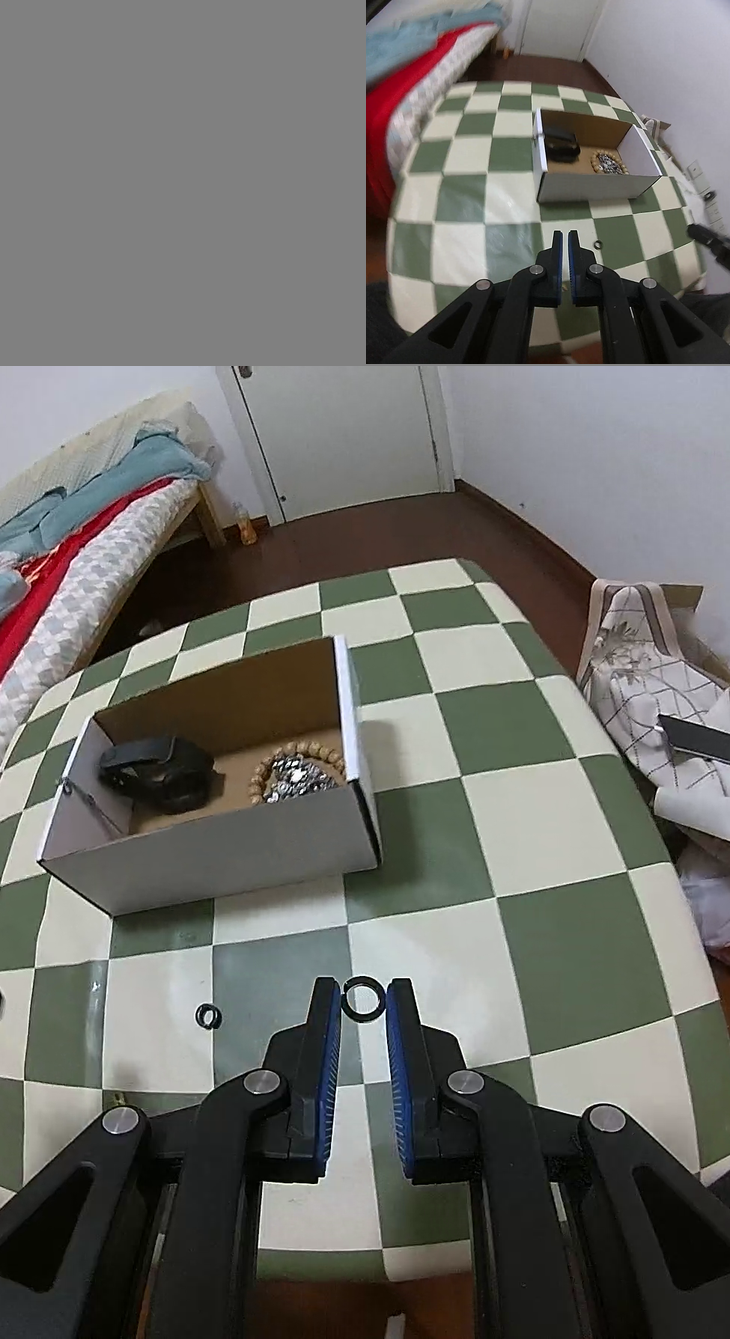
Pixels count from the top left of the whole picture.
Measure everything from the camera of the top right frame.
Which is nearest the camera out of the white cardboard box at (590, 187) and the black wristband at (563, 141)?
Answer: the white cardboard box
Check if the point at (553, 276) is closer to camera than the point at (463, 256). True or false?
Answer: true
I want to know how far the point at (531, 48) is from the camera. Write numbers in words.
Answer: one hundred seventy-four centimetres
